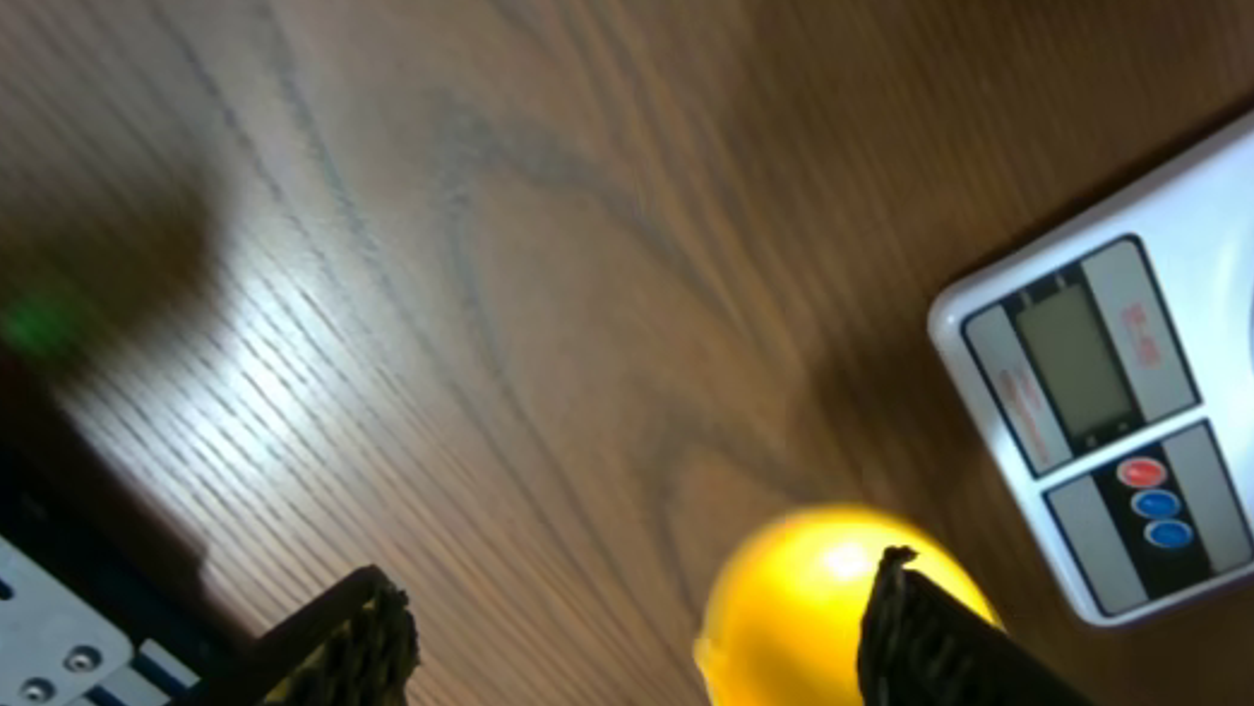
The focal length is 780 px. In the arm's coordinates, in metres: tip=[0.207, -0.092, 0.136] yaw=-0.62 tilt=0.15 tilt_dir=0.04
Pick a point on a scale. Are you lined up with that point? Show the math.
Scale: at (1168, 349)
Going straight down, the gripper lands at: (573, 279)
Gap right in the picture: about 0.178 m
Gap up in the picture: about -0.018 m
Picture right, in the arm's axes = (cos(yaw), sin(yaw)) = (cos(-0.62), sin(-0.62)) = (0.814, -0.581)
Picture up, in the arm's axes = (-sin(yaw), cos(yaw)) = (0.581, 0.814)
Move = gap right * picture right + gap up * picture up = 0.178 * (0.814, -0.581) + (-0.018) * (0.581, 0.814) = (0.134, -0.118) m
New position = tip + move = (0.207, -0.092) + (0.134, -0.118) = (0.341, -0.210) m
Distance to move = sqrt(0.134^2 + (-0.118)^2) = 0.179 m
Lined up (within 0.02 m)? 0.179 >= 0.02, so no
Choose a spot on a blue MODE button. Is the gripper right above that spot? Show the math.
Blue MODE button: at (1168, 534)
Going straight down, the gripper lands at: (573, 279)
Gap right in the picture: about 0.199 m
Gap up in the picture: about -0.088 m
Picture right, in the arm's axes = (cos(yaw), sin(yaw)) = (cos(-0.62), sin(-0.62)) = (0.814, -0.581)
Picture up, in the arm's axes = (-sin(yaw), cos(yaw)) = (0.581, 0.814)
Move = gap right * picture right + gap up * picture up = 0.199 * (0.814, -0.581) + (-0.088) * (0.581, 0.814) = (0.111, -0.187) m
New position = tip + move = (0.207, -0.092) + (0.111, -0.187) = (0.318, -0.279) m
Distance to move = sqrt(0.111^2 + (-0.187)^2) = 0.217 m
Lined up (within 0.02 m)? 0.217 >= 0.02, so no
